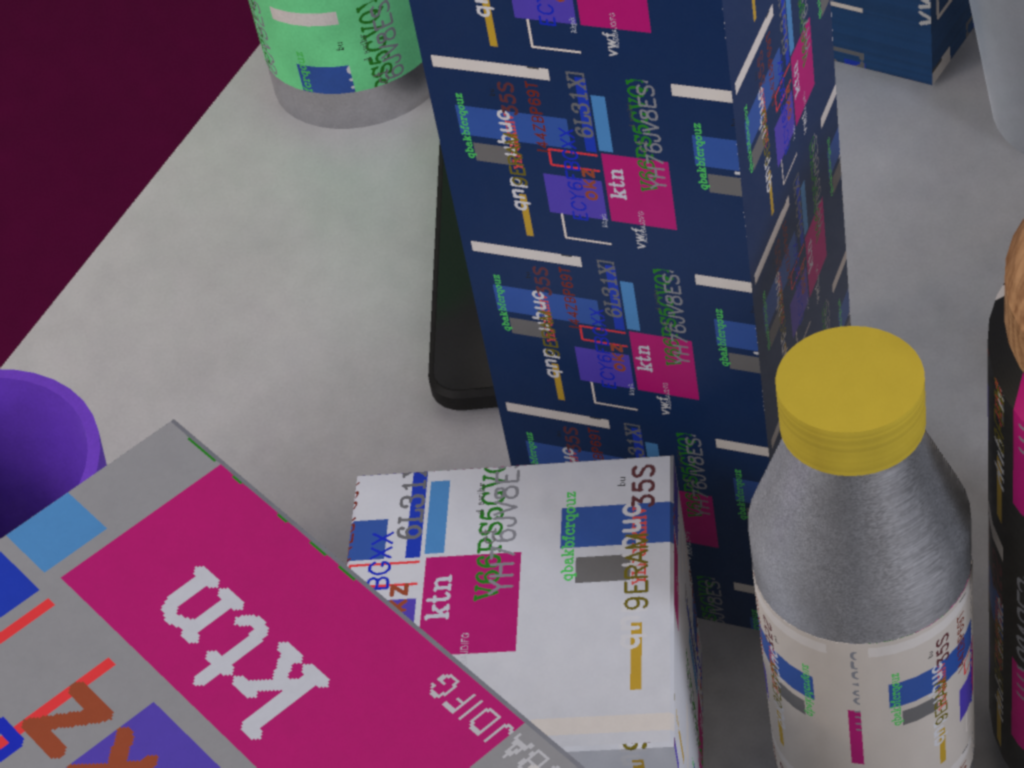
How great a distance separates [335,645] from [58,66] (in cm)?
198.1

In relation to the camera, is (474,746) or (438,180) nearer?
(474,746)

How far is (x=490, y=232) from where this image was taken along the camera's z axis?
540 millimetres

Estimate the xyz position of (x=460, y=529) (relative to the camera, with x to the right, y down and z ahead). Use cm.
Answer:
(-1.2, 3.4, 55.2)

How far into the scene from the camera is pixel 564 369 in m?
0.565

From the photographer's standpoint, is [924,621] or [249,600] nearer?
[249,600]

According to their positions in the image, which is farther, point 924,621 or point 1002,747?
point 1002,747

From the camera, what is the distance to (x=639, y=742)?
0.502m

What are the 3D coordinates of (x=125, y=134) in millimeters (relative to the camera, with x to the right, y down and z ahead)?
(-340, -219, 2075)

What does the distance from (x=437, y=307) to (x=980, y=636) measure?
196mm

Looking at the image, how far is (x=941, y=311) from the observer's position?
0.685m

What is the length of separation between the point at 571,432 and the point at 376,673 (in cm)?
34.2

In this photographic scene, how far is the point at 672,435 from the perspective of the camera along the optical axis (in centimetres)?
56.9

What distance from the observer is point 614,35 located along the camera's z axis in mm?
483

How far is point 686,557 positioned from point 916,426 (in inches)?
4.53

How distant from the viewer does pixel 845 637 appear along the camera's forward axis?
50.2 centimetres

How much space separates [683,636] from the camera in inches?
21.67
